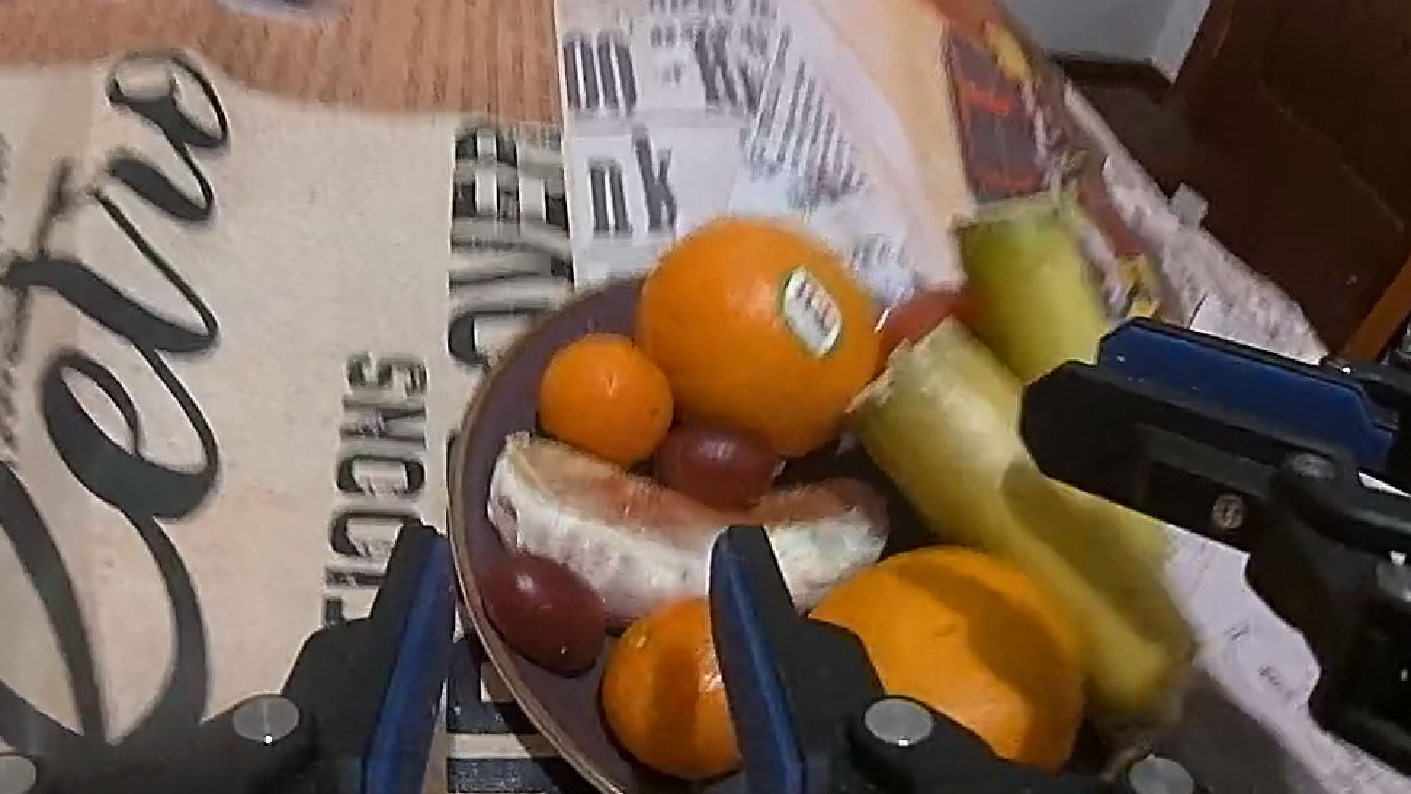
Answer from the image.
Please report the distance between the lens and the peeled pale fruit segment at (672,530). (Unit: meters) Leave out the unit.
0.196
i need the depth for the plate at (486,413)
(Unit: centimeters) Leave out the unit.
22.0
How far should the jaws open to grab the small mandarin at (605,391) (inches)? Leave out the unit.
1.3
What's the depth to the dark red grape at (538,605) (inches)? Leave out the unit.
6.9
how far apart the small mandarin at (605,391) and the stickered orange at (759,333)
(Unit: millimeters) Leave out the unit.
40
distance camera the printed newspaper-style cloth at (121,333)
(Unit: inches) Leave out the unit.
9.1
